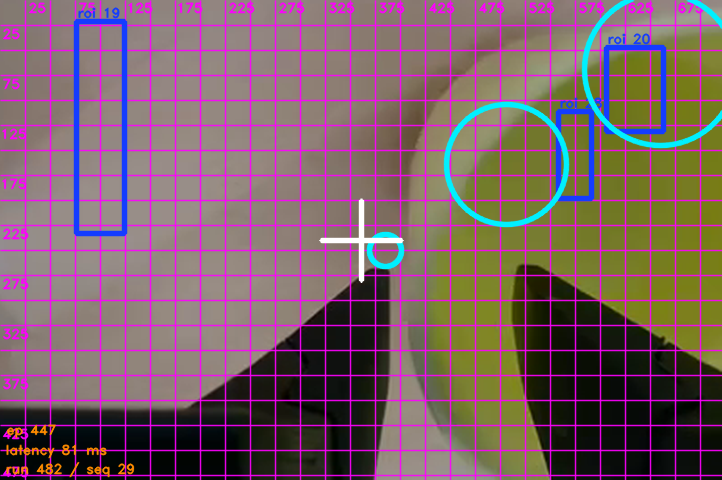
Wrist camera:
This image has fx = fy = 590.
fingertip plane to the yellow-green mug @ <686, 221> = 1.9 in
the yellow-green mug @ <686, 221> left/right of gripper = Right
